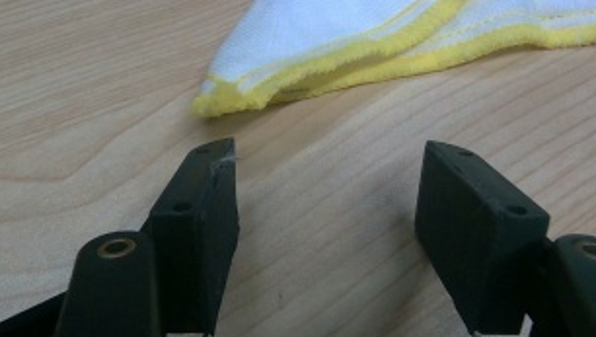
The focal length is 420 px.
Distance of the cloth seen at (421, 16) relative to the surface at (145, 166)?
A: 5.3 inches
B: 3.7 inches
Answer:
B: 3.7 inches
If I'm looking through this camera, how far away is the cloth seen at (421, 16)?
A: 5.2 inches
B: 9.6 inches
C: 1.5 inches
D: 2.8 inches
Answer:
A: 5.2 inches
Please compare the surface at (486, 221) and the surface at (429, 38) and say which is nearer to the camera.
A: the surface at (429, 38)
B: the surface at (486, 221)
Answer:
B: the surface at (486, 221)
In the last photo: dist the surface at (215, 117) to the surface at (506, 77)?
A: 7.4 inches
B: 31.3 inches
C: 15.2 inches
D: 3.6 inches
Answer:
D: 3.6 inches
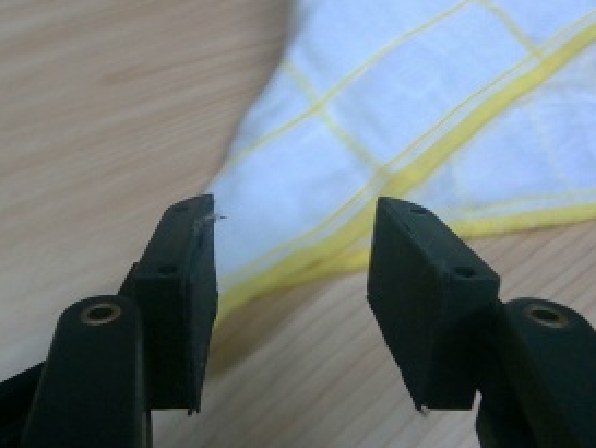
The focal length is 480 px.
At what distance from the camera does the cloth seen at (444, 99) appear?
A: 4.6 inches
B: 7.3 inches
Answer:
B: 7.3 inches
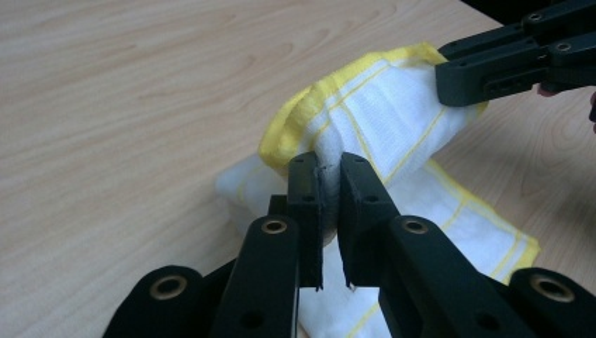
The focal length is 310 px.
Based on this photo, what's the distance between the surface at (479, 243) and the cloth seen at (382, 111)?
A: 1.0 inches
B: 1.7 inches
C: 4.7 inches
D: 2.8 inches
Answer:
C: 4.7 inches
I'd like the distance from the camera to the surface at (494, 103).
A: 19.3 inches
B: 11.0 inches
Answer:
B: 11.0 inches
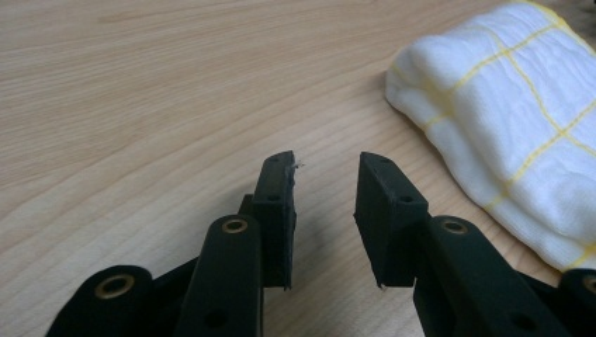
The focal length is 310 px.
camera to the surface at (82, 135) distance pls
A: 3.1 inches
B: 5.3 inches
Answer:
B: 5.3 inches
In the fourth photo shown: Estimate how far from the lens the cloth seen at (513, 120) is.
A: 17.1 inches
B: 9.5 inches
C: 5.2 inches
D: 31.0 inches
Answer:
C: 5.2 inches
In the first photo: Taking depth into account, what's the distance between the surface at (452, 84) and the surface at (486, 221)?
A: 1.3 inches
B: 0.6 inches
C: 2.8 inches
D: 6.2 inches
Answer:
C: 2.8 inches
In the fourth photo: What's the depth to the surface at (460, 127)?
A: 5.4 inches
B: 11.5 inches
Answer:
A: 5.4 inches
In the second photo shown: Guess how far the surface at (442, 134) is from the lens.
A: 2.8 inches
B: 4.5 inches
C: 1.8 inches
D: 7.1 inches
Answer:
D: 7.1 inches
